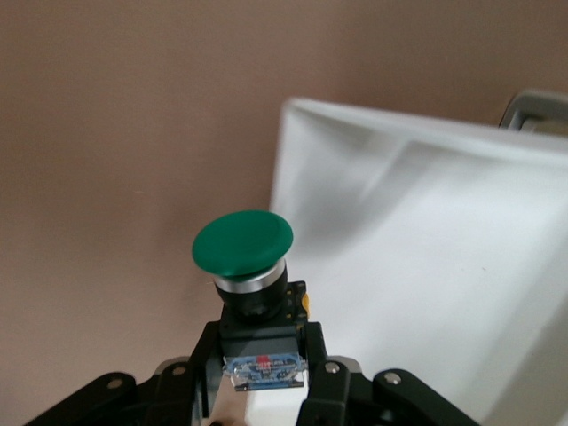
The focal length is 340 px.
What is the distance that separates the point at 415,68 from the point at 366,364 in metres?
0.224

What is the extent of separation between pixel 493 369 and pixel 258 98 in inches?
10.41

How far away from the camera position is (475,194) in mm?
198

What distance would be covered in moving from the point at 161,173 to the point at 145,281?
12.0cm

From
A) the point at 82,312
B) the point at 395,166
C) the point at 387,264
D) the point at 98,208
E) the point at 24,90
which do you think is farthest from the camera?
the point at 82,312

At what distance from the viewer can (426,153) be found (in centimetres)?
18.7

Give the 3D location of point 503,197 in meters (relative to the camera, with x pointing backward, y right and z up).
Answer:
(-0.197, 0.126, 0.010)

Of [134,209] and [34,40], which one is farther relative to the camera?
[134,209]

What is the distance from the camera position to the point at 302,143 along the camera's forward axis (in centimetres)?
18.3

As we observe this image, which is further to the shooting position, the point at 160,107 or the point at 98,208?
the point at 98,208

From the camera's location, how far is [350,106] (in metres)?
0.248

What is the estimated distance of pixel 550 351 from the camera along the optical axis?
0.734ft

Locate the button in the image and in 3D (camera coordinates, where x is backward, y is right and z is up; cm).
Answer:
(244, 256), at (-12.8, -1.5, -1.6)

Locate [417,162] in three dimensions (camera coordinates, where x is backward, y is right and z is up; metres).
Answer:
(-0.193, 0.074, 0.029)

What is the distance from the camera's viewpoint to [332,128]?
0.592 ft

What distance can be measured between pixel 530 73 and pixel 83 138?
1.083ft

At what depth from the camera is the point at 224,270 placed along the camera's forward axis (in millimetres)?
126

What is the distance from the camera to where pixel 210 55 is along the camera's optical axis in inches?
9.28
